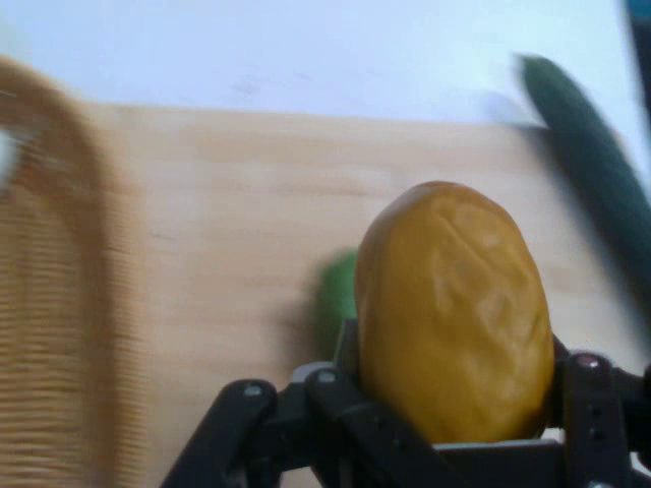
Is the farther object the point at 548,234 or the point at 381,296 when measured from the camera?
the point at 548,234

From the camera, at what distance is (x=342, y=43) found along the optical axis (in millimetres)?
493

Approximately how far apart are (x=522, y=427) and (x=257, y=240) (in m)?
0.283

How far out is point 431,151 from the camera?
17.74 inches

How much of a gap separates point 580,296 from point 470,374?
306mm

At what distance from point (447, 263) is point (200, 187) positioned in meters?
0.295

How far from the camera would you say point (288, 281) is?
388 mm

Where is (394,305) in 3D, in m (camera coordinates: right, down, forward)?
(0.016, 0.015, 0.143)

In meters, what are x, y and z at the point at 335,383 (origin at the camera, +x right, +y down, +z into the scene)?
(0.002, 0.030, 0.133)

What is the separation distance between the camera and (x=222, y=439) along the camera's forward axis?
0.114 metres

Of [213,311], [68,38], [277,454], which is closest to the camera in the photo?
[277,454]

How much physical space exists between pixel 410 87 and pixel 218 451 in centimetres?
41.0

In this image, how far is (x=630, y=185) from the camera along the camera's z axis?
0.426 m

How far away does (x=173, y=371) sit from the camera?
1.160ft

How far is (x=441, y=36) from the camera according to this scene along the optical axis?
510 millimetres

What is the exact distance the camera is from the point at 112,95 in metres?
0.440

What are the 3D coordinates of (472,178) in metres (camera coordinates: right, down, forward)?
(0.105, -0.047, 0.443)

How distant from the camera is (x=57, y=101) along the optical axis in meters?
0.355

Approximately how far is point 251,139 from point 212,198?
0.057 m

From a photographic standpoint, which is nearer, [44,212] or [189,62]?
[44,212]

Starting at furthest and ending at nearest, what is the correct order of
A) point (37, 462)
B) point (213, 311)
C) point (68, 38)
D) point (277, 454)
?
point (68, 38)
point (213, 311)
point (37, 462)
point (277, 454)

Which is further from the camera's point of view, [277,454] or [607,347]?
[607,347]

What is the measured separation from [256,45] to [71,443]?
314 mm
